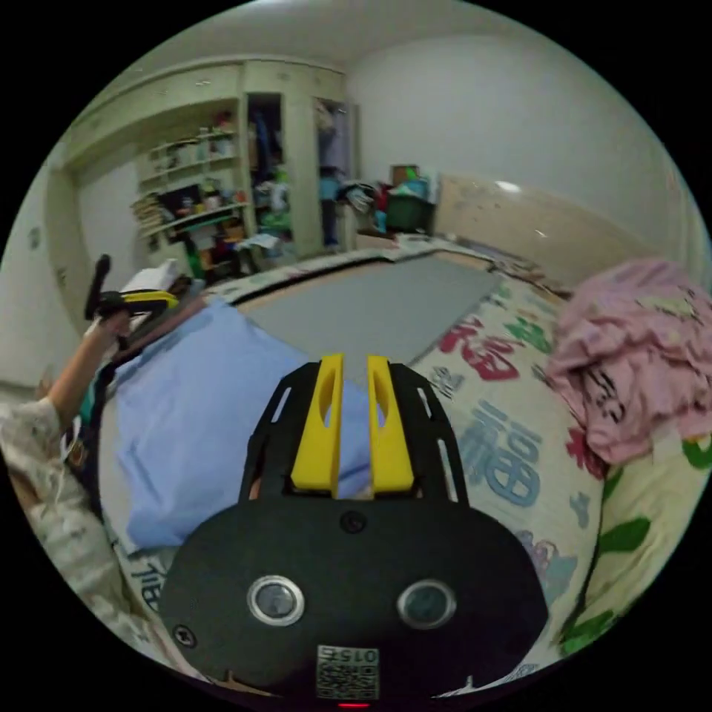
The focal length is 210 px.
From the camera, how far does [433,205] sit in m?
2.299

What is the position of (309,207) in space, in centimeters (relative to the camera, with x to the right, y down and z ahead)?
(-81.0, -273.1, 312.1)

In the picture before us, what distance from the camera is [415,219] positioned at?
7.682ft

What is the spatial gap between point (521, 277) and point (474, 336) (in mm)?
1217

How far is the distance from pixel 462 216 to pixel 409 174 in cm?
100.9

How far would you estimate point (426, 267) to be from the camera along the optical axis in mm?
1284

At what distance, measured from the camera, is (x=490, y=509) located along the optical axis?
0.855 feet

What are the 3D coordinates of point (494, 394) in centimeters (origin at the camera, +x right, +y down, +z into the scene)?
(34.5, 8.1, 45.4)

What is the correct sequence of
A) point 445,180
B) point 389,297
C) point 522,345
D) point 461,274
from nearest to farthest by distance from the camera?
point 522,345 → point 389,297 → point 461,274 → point 445,180

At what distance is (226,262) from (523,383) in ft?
13.763

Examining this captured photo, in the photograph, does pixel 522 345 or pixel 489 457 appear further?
pixel 522 345

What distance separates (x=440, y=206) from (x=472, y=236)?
611 mm

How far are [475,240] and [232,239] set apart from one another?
3.628 m

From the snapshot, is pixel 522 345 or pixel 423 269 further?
pixel 423 269

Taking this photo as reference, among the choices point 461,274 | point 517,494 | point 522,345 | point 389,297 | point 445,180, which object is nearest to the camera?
point 517,494

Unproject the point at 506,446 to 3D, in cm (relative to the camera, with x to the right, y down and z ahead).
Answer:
(31.1, 17.5, 34.7)

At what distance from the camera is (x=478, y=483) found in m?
0.299

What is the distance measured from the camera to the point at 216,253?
2.946 m

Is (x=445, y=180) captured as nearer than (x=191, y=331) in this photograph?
No

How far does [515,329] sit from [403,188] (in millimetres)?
2556

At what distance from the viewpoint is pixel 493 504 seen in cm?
26.6

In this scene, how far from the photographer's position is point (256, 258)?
3.095 m

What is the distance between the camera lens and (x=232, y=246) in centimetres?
287.5
